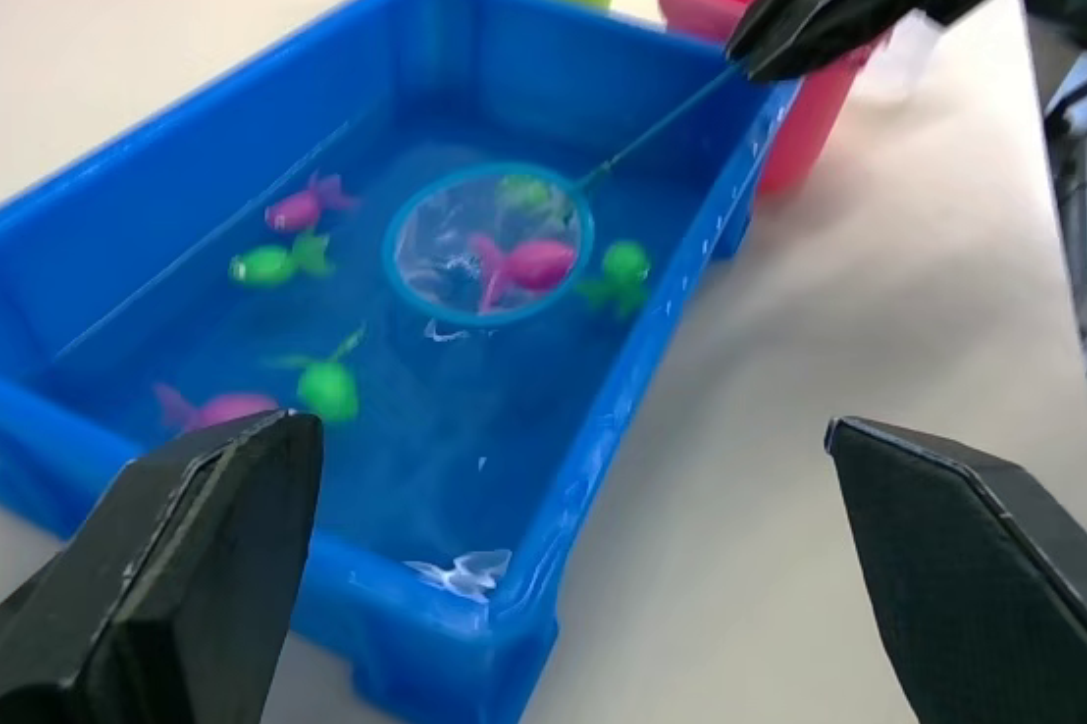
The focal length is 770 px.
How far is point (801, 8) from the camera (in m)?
0.226
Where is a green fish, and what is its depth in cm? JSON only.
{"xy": [267, 265], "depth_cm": 26.8}
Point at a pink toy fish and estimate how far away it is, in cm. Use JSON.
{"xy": [297, 212], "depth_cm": 28.5}
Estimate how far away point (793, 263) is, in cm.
32.5
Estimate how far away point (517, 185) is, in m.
0.298
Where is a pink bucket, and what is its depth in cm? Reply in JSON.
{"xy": [695, 10], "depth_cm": 28.1}
